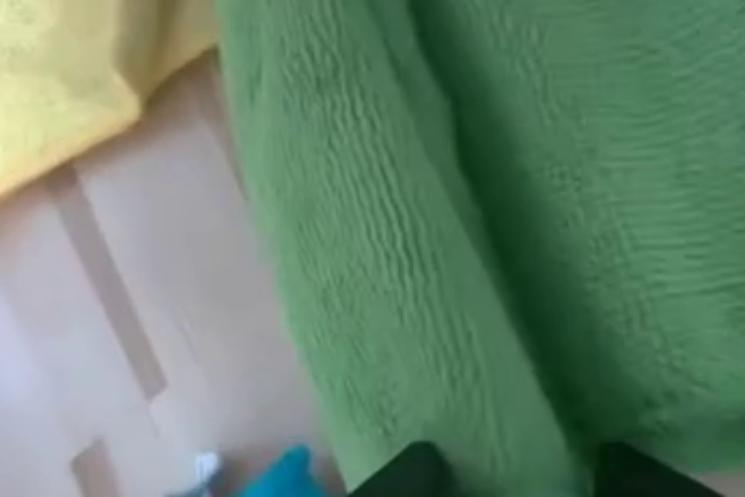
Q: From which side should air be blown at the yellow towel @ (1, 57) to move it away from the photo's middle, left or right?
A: right
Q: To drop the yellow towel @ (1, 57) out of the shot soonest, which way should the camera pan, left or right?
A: right
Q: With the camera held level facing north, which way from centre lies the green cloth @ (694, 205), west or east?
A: east
